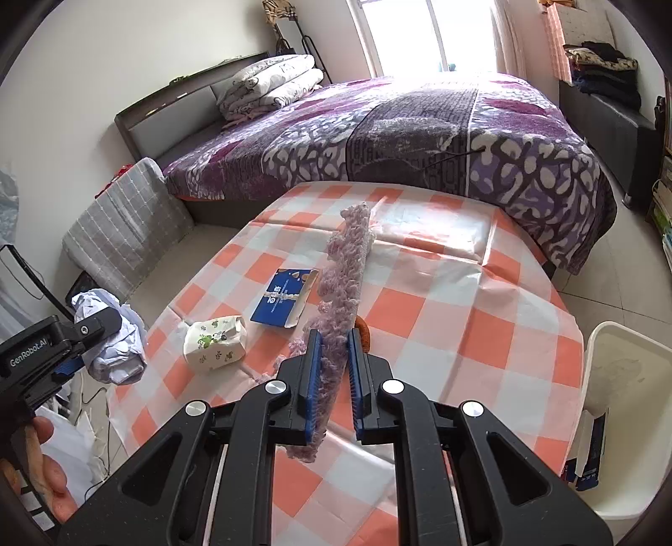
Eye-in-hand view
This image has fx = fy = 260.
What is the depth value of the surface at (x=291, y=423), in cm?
6.4 centimetres

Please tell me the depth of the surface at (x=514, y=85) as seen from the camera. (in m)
0.663 metres

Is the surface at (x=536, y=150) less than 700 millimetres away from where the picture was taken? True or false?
true

